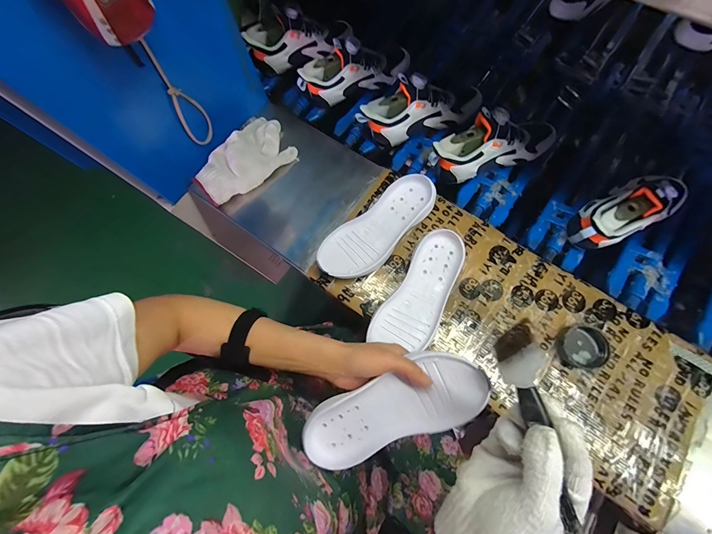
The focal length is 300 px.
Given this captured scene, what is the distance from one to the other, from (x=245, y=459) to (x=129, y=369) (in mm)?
121

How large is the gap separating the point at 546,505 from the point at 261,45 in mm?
793

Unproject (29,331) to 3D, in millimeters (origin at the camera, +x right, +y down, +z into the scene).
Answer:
(-196, 38, 181)

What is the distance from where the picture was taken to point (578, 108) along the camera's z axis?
2.095 ft

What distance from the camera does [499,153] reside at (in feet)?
1.666

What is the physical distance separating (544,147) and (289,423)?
0.600 m

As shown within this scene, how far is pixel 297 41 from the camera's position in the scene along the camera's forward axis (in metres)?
0.606

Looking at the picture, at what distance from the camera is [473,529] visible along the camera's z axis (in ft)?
0.815

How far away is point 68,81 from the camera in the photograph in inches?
16.86

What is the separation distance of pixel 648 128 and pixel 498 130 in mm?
298

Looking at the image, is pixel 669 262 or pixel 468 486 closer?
pixel 468 486

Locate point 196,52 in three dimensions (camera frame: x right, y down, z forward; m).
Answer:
(-0.241, -0.324, 0.457)

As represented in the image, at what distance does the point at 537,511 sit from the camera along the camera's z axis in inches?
8.78

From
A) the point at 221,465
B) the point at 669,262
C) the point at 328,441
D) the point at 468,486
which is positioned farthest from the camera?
the point at 669,262

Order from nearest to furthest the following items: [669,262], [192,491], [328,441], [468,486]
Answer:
[192,491] < [468,486] < [328,441] < [669,262]

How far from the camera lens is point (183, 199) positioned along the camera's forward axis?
22.56 inches

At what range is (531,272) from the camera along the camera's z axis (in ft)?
1.557

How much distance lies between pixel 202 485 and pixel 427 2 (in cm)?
107.1

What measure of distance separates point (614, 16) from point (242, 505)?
3.290ft

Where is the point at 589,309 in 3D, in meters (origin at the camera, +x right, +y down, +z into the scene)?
(0.348, 0.063, 0.454)

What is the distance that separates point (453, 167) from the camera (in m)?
0.519

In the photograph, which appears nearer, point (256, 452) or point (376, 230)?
point (256, 452)

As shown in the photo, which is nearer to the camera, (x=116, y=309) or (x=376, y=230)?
(x=116, y=309)
